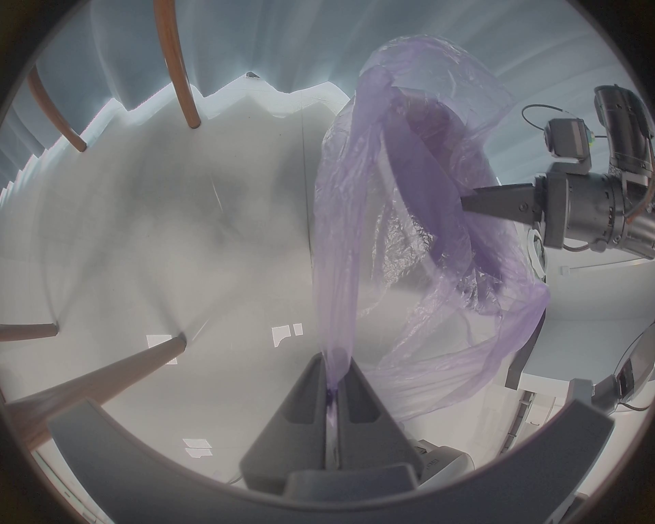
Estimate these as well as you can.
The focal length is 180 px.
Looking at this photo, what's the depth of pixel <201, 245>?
25.6cm
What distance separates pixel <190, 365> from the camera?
22.5cm
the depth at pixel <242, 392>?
25.0cm
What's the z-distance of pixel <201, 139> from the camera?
26.2cm
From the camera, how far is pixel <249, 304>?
27.5cm
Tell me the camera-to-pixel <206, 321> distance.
24.8cm
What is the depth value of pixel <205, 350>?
24.1cm
